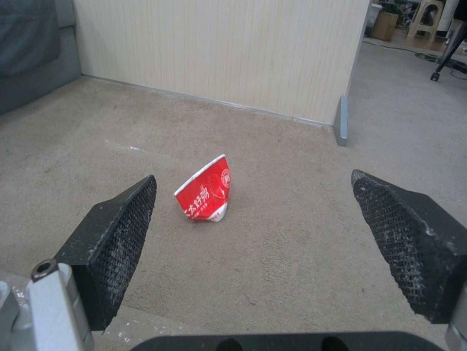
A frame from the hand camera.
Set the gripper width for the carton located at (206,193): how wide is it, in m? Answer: 0.133
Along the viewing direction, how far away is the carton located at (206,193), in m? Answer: 0.582
